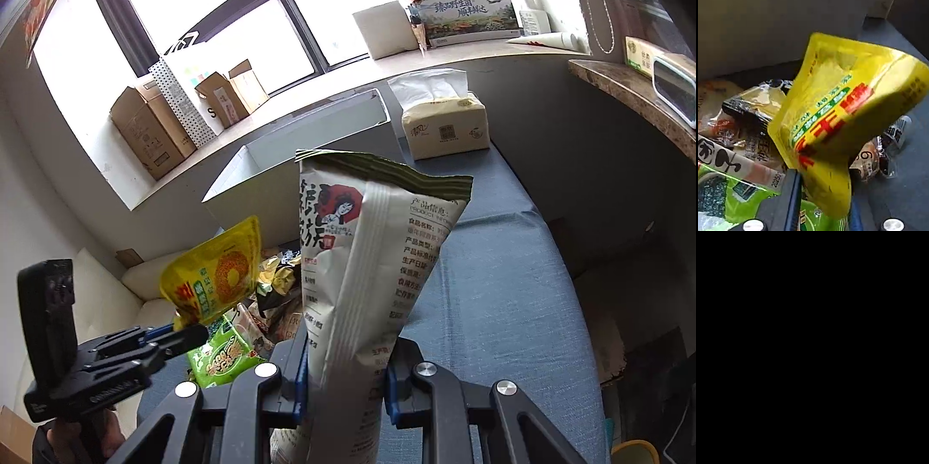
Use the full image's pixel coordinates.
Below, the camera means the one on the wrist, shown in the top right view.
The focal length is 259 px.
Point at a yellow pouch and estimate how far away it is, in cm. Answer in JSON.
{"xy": [852, 108], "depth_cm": 9.7}
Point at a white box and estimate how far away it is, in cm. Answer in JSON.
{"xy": [752, 20], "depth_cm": 26.3}
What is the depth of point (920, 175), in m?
0.27
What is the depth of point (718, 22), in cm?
24.2
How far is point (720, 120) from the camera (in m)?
0.23
